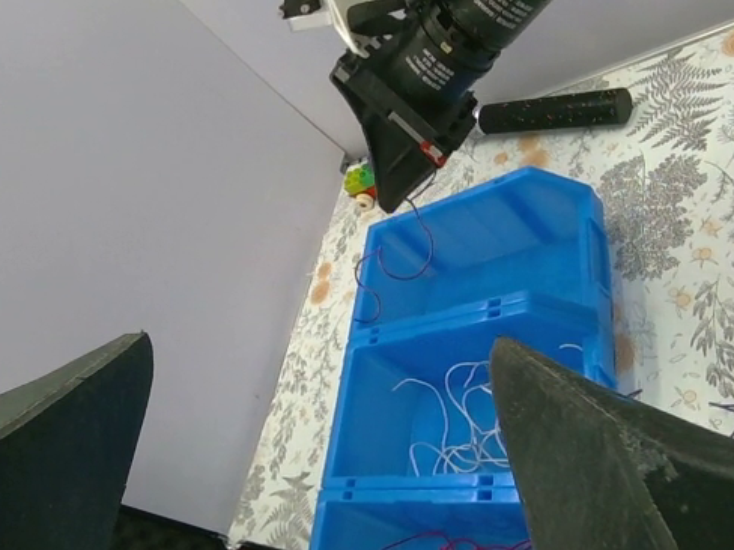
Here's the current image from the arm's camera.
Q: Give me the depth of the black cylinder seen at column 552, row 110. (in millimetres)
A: ~718 mm
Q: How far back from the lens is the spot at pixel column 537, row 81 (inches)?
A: ~32.7 in
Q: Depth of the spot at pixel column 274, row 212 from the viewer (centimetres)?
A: ~92.0 cm
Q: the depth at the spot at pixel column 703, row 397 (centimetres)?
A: ~48.4 cm
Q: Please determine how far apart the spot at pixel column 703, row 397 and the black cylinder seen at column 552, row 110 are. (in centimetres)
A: ~37.9 cm
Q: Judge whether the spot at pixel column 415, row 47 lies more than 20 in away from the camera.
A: no
